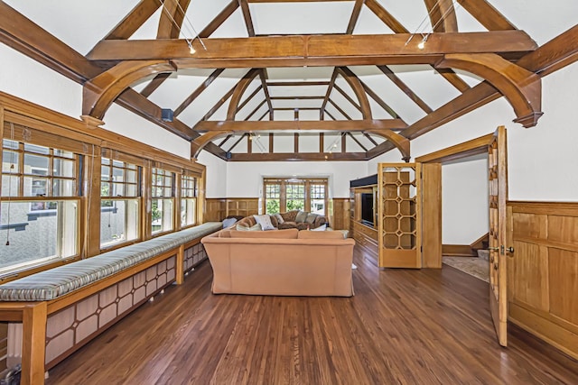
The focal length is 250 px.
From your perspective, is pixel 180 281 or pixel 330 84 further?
pixel 330 84

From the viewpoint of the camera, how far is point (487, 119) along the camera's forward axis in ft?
10.9

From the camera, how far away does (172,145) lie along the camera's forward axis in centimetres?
478

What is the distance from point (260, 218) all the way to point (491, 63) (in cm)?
573

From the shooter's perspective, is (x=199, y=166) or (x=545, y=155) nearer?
(x=545, y=155)

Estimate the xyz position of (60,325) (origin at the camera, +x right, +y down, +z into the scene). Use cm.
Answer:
(-192, 112, 205)

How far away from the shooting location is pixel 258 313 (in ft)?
9.68

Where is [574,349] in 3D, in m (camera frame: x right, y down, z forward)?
(2.56, 1.41, 2.20)

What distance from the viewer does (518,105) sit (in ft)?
8.61

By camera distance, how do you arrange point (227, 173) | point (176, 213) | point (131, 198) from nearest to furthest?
point (131, 198) < point (176, 213) < point (227, 173)

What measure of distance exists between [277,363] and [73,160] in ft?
9.93

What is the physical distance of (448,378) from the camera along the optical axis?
1.93 m

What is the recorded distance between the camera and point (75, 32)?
7.73 ft

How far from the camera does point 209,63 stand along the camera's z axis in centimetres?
265

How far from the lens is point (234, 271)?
3.44 m

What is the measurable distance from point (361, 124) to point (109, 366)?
5.41 metres

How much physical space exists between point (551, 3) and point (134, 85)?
4.63m

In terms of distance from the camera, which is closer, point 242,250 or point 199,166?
point 242,250

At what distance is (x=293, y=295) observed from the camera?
3420 mm

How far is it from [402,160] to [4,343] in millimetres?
6827

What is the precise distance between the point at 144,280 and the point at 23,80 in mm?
2428

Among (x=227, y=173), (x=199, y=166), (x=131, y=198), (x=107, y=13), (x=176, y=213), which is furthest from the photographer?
(x=227, y=173)

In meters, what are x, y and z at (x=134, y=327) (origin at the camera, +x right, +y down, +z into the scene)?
(-1.68, 1.47, 2.65)
